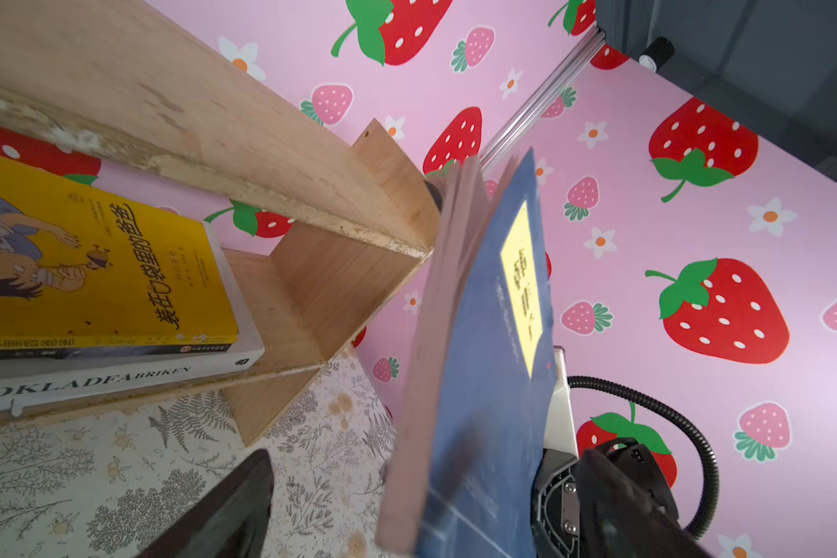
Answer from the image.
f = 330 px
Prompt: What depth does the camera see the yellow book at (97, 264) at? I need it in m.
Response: approx. 0.255 metres

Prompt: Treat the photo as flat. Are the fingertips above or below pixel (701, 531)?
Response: above

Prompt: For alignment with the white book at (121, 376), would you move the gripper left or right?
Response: left

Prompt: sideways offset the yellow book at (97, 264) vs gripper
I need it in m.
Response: left 0.252 metres

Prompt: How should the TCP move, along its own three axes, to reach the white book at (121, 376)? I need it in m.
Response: left 0.238 metres, down 0.093 metres and forward 0.141 metres

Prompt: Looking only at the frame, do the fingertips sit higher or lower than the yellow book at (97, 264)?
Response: lower

